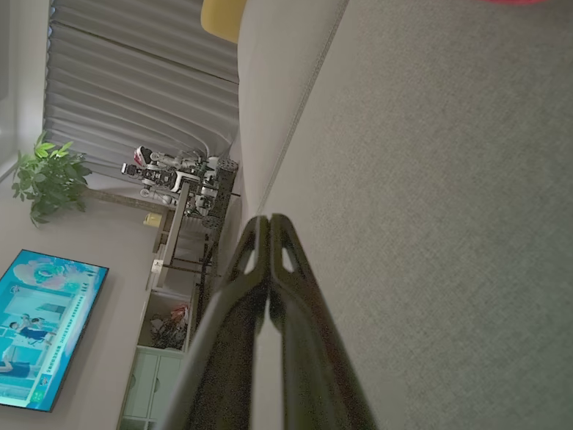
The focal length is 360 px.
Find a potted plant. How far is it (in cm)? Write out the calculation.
Position in the image: (50, 178)
Edge pixels: (37, 140), (62, 212)
Span in the image = √((62 - 37)² + (212 - 140)²) = 76 px
Real span ≈ 76.5 cm
Depth = focal length · real span / span in the image = 360 · 76.5 / 76 = 362.4 cm
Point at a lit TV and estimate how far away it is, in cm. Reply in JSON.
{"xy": [20, 330], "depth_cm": 251.2}
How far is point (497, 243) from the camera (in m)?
0.162
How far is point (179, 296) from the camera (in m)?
2.856
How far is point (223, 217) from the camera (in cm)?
322.5
